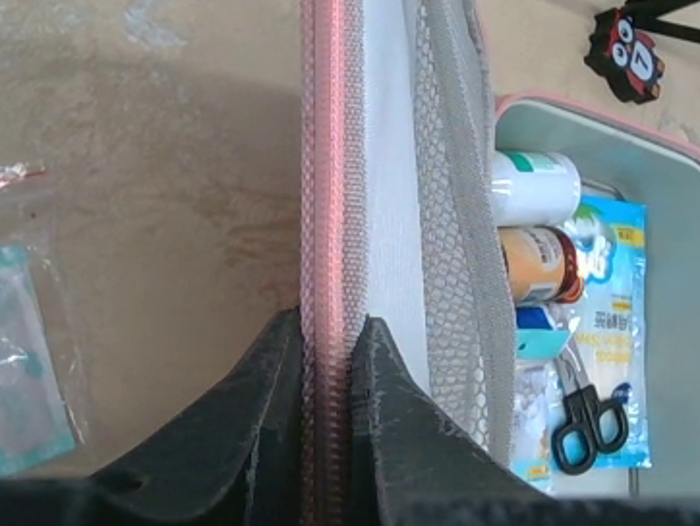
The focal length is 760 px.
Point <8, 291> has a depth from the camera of 31 cm.
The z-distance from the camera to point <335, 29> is 13 cm.
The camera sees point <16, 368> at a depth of 31 cm.
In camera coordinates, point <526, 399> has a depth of 43 cm.
